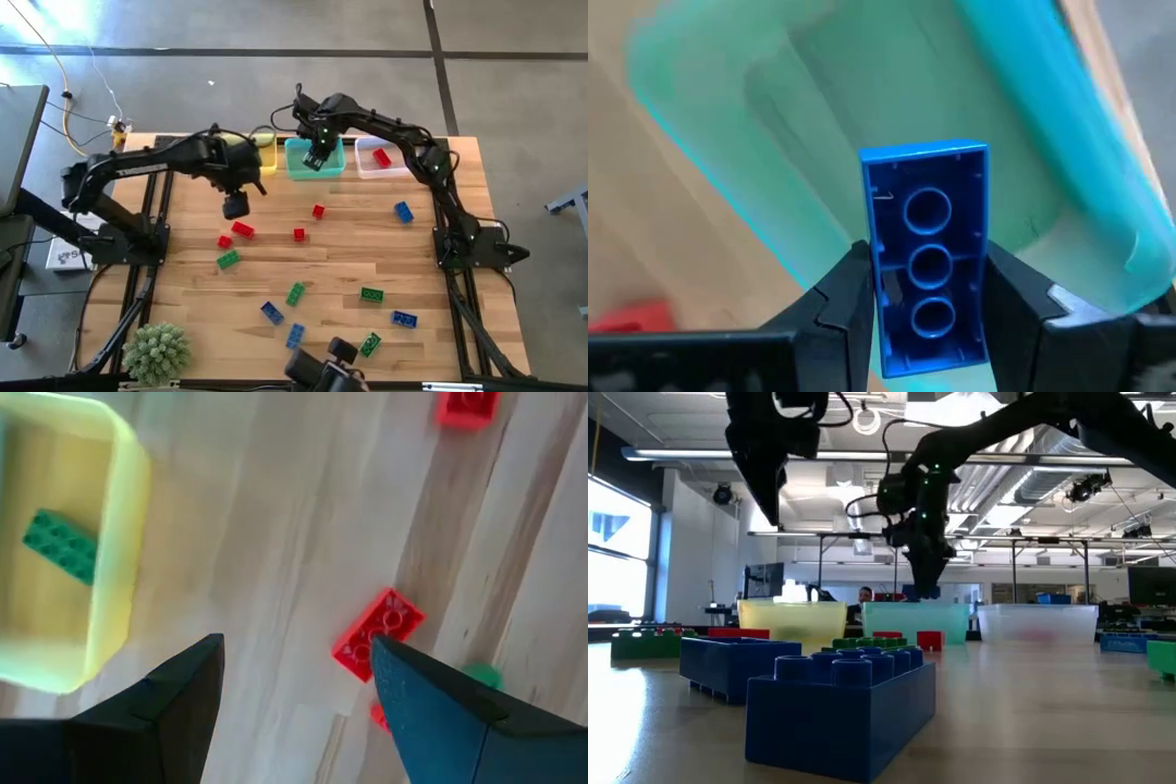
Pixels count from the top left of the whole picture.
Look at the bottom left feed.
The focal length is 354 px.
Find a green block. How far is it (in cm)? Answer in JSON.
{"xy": [60, 547], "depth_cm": 26.5}
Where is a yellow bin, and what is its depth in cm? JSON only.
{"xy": [113, 534], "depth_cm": 22.5}
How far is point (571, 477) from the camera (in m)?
0.244
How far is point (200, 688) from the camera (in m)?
0.078
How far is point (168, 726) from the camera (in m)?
0.060
